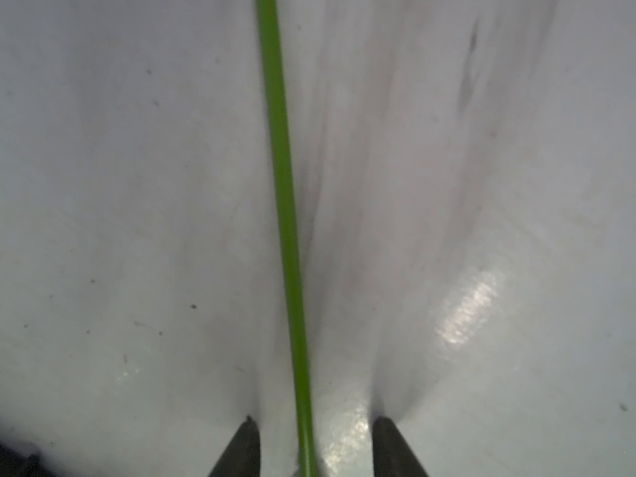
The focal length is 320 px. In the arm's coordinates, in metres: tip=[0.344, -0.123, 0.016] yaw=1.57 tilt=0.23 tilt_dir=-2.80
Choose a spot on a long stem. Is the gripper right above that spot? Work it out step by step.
Long stem: pixel (267, 9)
Spot straight below the gripper: (316, 426)
Offset right in the image: about -0.012 m
Offset up in the image: about 0.105 m
Image right, in the arm's axes = (cos(yaw), sin(yaw)) = (cos(1.57), sin(1.57)) = (0.001, 1.000)
Image up, in the arm's axes = (-sin(yaw), cos(yaw)) = (-1.000, 0.001)
Move = offset right * image right + offset up * image up = -0.012 * (0.001, 1.000) + 0.105 * (-1.000, 0.001) = (-0.105, -0.012) m
Goal = tip + move = (0.344, -0.123) + (-0.105, -0.012) = (0.239, -0.135) m
Distance to move = sqrt((-0.105)^2 + (-0.012)^2) = 0.106 m
Lined up (within 0.02 m)? 0.106 >= 0.02, so no
